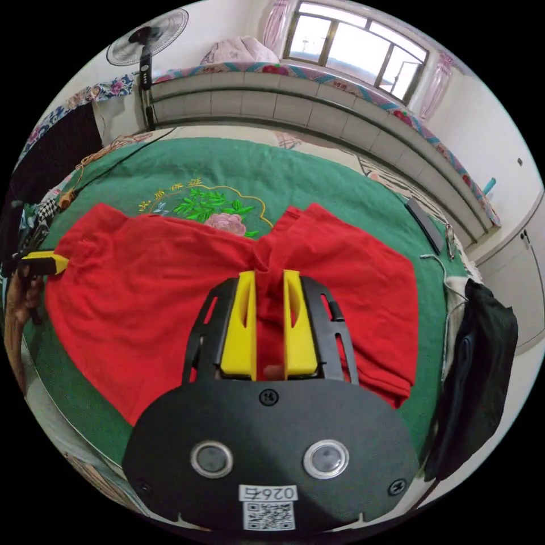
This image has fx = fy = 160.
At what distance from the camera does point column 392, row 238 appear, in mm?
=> 300
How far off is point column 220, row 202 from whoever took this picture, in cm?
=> 26.6
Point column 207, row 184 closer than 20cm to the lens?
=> no
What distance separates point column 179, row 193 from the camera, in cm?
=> 26.7
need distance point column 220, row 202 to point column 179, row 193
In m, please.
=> 0.102
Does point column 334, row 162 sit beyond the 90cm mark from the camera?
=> no
